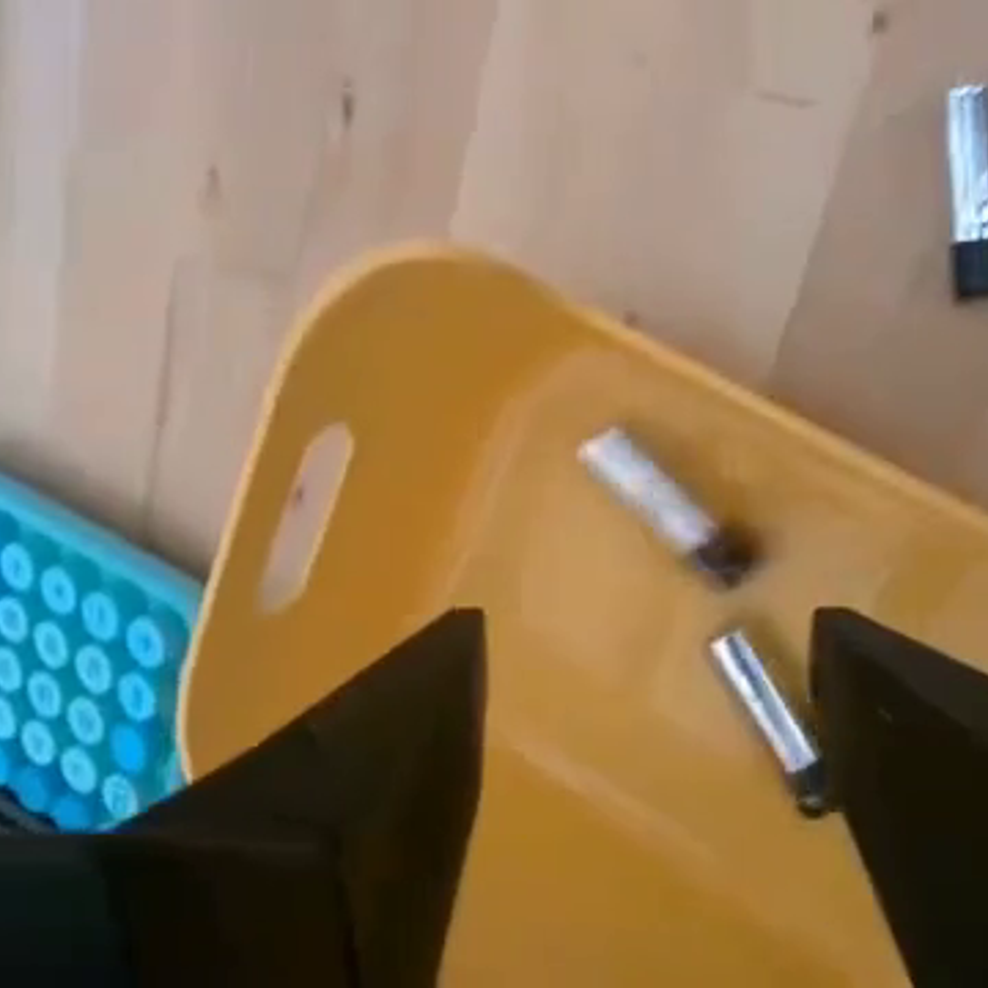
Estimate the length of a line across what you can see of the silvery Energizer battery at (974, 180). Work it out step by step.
True size ≈ 4.3 cm
Endpoints: (970, 85), (979, 297)
Size in the image = √((979 − 970)² + (297 − 85)²) = 212 px
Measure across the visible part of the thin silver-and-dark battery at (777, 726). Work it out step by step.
True size ≈ 5.0 cm
Endpoints: (724, 635), (826, 811)
Size in the image = √((826 − 724)² + (811 − 635)²) = 203 px
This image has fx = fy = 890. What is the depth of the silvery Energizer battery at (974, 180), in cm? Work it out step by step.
Depth = focal length × true size ÷ size in the image = 890 × 4.3 ÷ 212 = 18.1 cm
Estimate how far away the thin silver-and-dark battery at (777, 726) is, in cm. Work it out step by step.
Depth = focal length × true size ÷ size in the image = 890 × 5.0 ÷ 203 = 21.9 cm
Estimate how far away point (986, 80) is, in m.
0.187
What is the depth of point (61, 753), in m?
0.299
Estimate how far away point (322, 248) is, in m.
0.255
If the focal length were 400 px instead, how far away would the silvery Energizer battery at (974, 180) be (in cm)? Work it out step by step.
Depth = focal length × true size ÷ size in the image = 400 × 4.3 ÷ 212 = 8.1 cm
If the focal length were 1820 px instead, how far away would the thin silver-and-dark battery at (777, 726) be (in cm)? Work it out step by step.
Depth = focal length × true size ÷ size in the image = 1820 × 5.0 ÷ 203 = 44.8 cm
